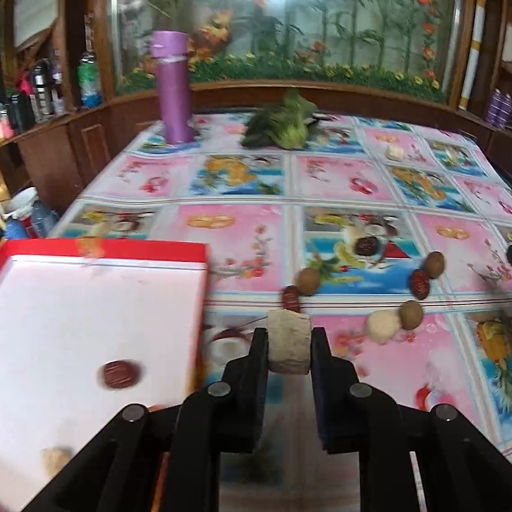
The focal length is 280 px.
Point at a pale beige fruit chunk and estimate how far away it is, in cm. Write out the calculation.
Location: (289, 345)
Edges: (286, 373), (289, 310)
Apparent size = √((289 - 286)² + (373 - 310)²) = 63 px
Real size ≈ 2.7 cm
Depth = focal length × real size / apparent size = 280 × 2.7 / 63 = 12.0 cm
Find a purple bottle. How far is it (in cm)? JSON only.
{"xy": [174, 88], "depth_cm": 39.5}
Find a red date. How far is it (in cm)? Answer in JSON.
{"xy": [121, 374], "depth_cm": 15.0}
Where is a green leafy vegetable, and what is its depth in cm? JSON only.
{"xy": [286, 125], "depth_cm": 40.7}
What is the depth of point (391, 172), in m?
0.411
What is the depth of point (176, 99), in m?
0.411
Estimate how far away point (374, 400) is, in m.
0.073
